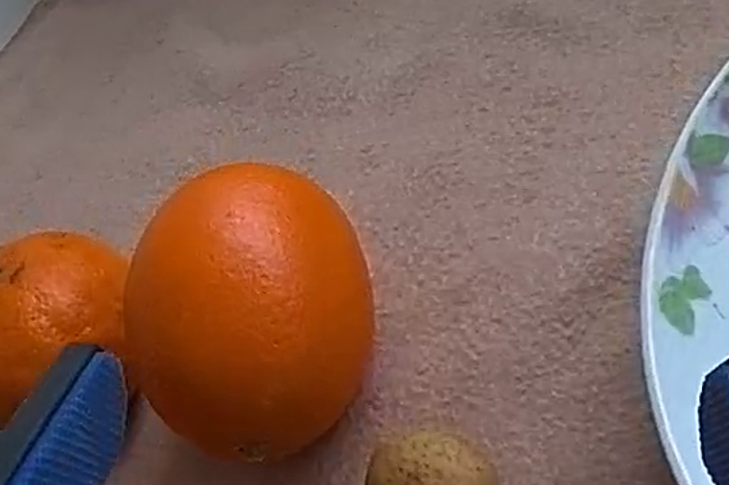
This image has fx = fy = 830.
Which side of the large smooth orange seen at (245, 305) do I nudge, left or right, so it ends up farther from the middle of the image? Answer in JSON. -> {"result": "right"}
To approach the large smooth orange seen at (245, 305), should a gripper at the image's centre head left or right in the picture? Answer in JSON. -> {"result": "left"}
